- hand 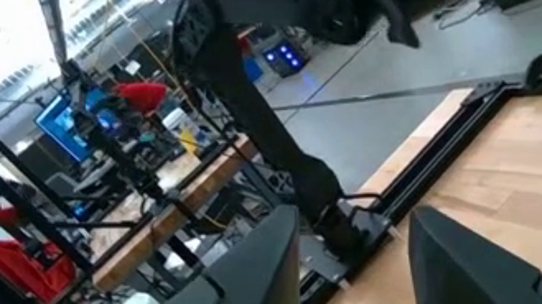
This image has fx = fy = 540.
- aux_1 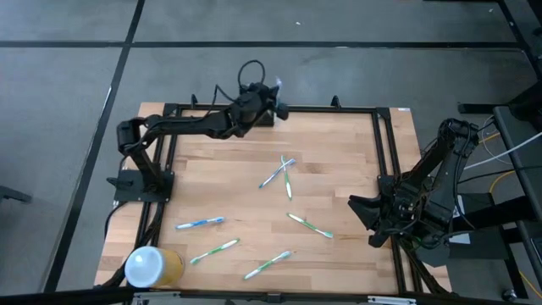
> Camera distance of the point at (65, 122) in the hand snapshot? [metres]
3.59
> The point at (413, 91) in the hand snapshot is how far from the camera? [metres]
3.71
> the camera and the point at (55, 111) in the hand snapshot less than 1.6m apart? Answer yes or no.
No.
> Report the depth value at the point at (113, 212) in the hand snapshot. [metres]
2.48
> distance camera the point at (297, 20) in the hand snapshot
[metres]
0.51
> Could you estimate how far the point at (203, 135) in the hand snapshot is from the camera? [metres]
2.54
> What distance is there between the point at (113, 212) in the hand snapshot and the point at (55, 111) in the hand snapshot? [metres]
1.39
